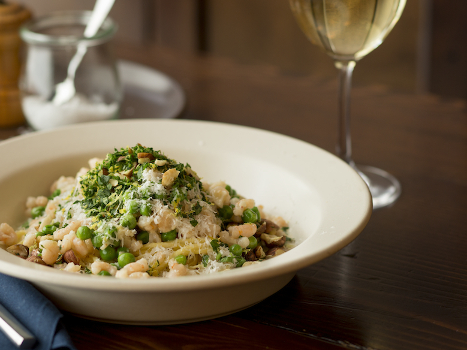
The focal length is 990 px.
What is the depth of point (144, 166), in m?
0.571
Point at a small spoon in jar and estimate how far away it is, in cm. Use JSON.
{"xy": [81, 47], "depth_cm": 77.3}
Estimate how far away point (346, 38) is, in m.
0.656
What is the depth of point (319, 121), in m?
0.792
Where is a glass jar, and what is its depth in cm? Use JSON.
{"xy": [56, 68], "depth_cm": 77.7}
